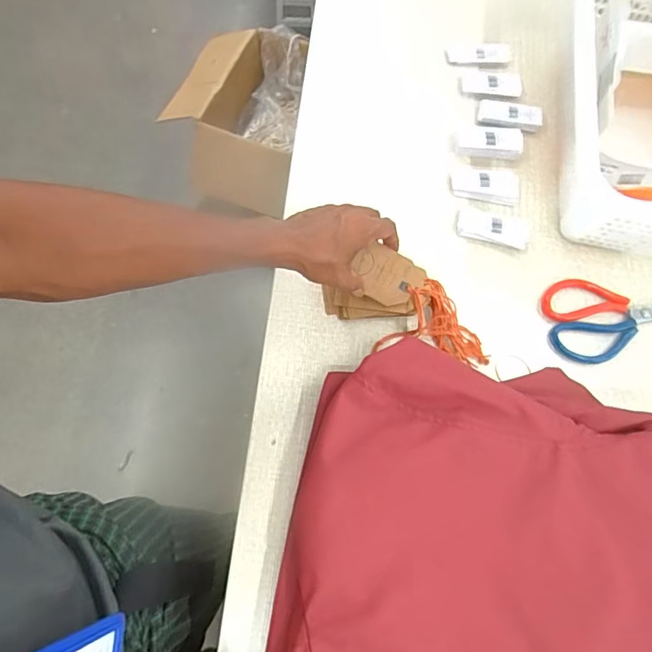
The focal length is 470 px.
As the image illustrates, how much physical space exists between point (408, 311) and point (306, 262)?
16.0 cm

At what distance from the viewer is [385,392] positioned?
461 mm

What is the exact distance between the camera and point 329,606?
1.319 ft

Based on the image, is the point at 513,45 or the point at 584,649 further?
the point at 513,45

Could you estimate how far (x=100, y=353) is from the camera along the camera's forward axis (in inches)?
51.66

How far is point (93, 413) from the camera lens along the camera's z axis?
124.9 cm

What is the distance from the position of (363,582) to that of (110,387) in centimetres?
108.0

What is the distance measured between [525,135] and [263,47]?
94.0cm

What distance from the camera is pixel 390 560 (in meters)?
0.414

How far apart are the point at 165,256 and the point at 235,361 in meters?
0.994

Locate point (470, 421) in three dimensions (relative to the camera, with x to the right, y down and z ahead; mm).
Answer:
(137, 91, 444)

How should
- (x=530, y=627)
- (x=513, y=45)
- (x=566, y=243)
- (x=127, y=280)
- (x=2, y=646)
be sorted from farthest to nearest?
(x=513, y=45), (x=566, y=243), (x=530, y=627), (x=127, y=280), (x=2, y=646)

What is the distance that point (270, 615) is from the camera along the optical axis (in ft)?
1.454

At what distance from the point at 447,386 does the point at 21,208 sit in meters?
0.370

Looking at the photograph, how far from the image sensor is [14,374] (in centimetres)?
124.0

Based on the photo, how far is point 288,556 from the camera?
1.463 feet

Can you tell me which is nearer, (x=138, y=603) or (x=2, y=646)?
(x=2, y=646)

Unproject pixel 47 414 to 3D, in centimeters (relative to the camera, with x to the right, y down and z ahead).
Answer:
(-72.4, 23.2, 122.0)

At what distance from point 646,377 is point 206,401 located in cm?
103.9

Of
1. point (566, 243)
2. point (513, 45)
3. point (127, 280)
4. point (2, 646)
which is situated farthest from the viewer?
point (513, 45)

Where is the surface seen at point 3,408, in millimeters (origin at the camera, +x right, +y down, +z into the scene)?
(-823, 212, 1198)

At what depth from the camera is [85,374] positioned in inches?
50.64

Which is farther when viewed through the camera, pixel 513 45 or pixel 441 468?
pixel 513 45
